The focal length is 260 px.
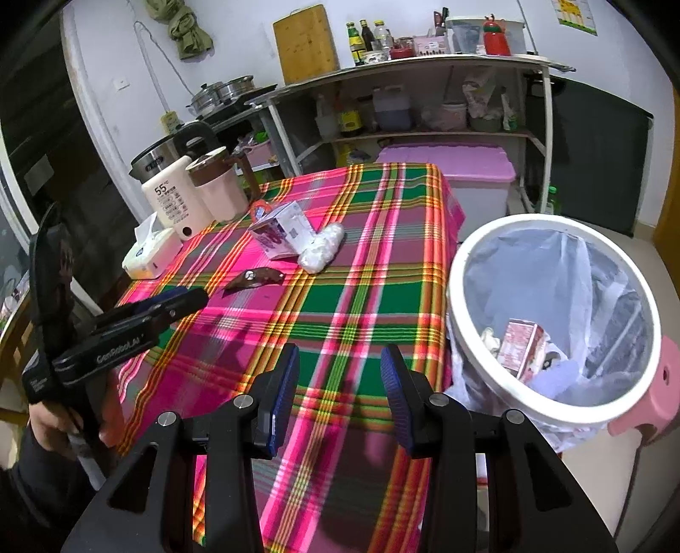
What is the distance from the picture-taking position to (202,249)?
0.418 metres

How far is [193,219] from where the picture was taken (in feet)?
1.517

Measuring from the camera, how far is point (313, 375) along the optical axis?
199mm

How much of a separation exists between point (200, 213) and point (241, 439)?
0.512 metres

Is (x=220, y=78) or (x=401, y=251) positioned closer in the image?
(x=401, y=251)

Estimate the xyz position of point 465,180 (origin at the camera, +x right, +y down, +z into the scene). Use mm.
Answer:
(413, -342, 727)

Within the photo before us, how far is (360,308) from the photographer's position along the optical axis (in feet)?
0.762

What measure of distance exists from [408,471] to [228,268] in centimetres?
32.8

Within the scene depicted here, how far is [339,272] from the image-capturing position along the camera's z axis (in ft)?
0.896

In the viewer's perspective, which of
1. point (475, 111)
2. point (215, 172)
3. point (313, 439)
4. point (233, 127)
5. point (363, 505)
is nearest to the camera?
point (363, 505)

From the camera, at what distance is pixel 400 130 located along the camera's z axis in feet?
3.241

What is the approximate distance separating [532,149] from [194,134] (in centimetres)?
121.5

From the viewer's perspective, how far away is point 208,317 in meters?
0.284

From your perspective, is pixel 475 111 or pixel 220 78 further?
pixel 220 78

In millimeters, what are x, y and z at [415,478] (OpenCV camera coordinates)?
(48, 118, 124)

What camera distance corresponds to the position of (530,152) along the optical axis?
813 millimetres

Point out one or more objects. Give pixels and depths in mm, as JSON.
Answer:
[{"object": "reddish carton", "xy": [525, 347], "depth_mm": 197}, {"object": "white-rimmed trash bin", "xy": [552, 314], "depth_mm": 260}]

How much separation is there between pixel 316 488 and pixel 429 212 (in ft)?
1.010
